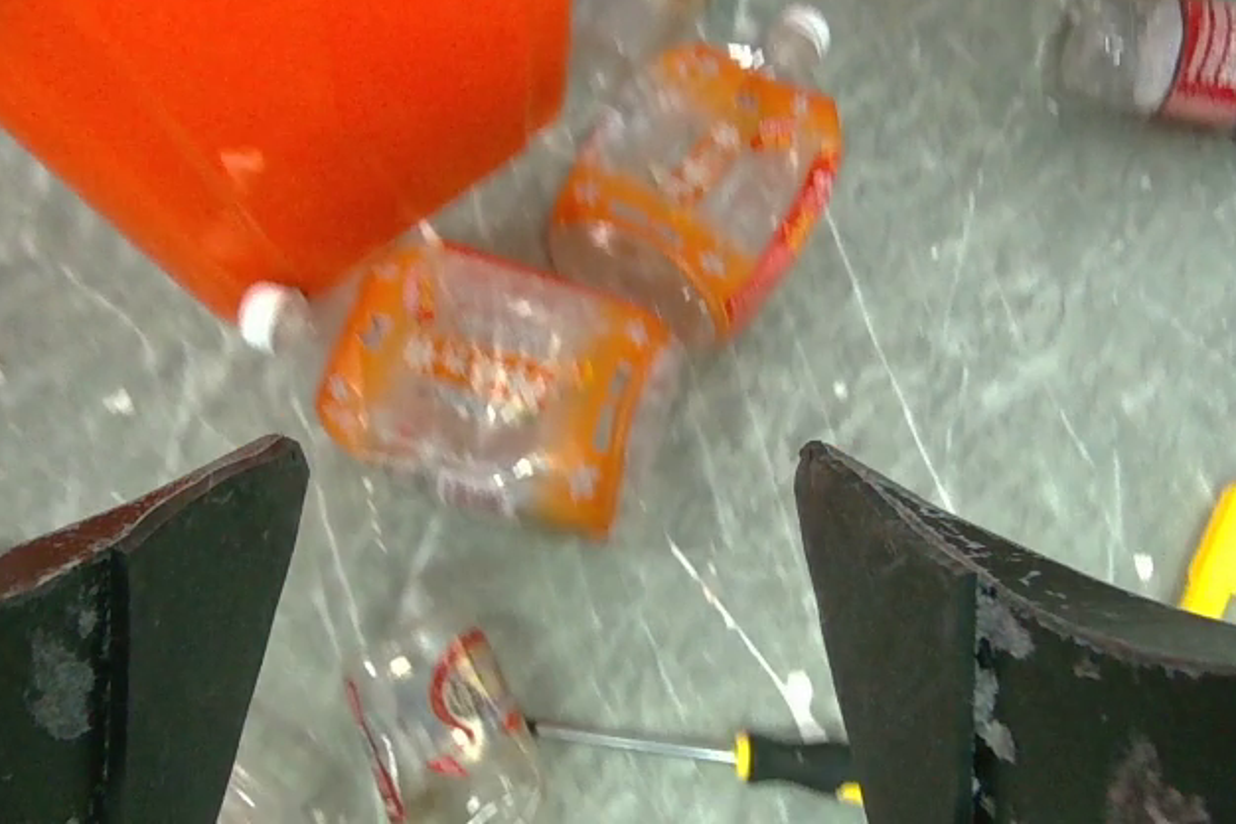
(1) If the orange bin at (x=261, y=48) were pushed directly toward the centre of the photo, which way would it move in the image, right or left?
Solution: right
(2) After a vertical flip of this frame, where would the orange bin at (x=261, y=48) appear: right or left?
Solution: left
